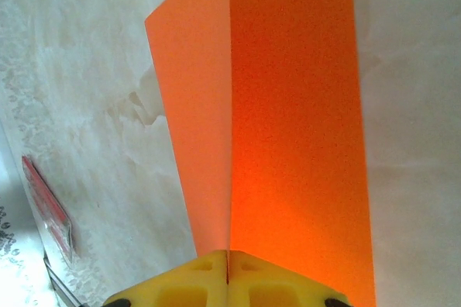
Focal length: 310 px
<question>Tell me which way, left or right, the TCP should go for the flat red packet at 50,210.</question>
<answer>left</answer>
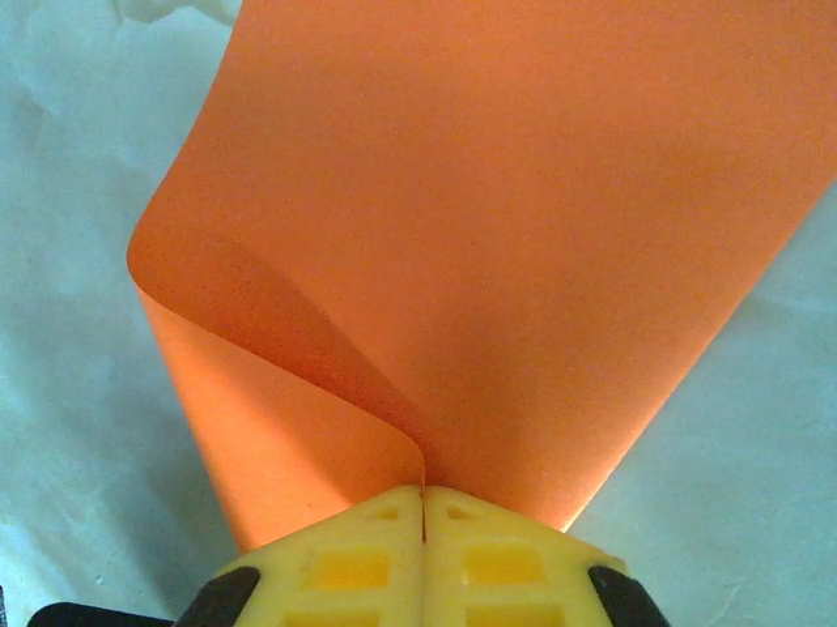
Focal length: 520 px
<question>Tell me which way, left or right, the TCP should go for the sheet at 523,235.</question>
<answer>right</answer>
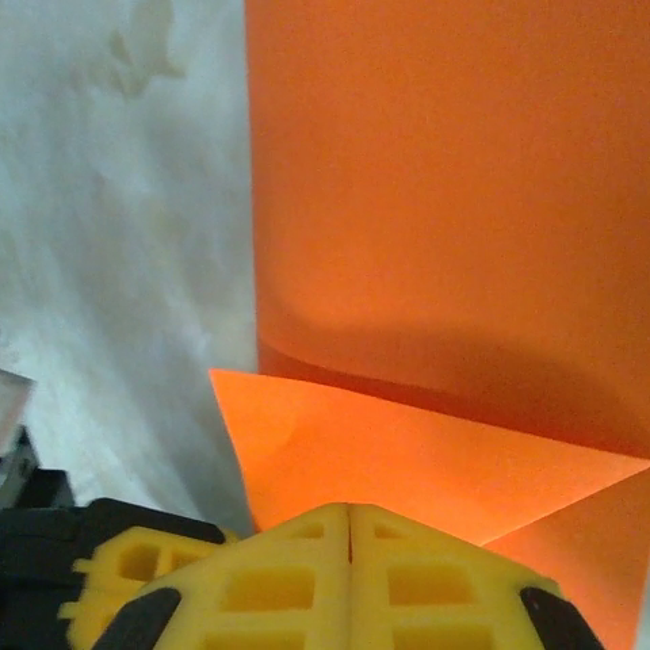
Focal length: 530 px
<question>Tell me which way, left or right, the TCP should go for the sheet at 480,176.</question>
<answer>right</answer>
